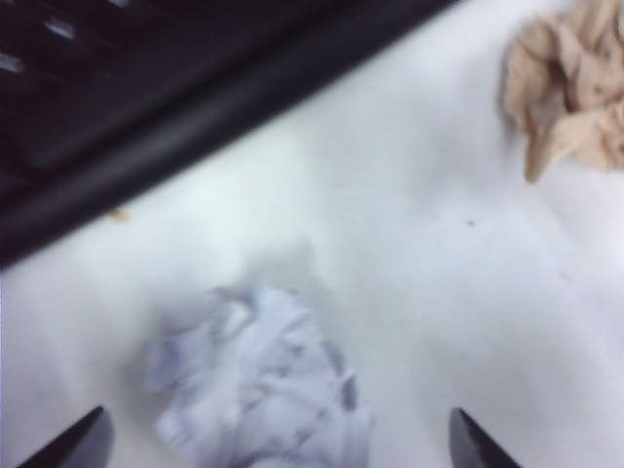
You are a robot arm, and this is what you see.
The left/right displacement of the tan paper ball located at (570, 83) relative to the tool tip is 79 millimeters to the right.
The tan paper ball located at (570, 83) lies ahead of the gripper tips, along the gripper axis, by 66 millimeters.
In the gripper's camera frame, the direction toward the tan paper ball located at (570, 83) is up.
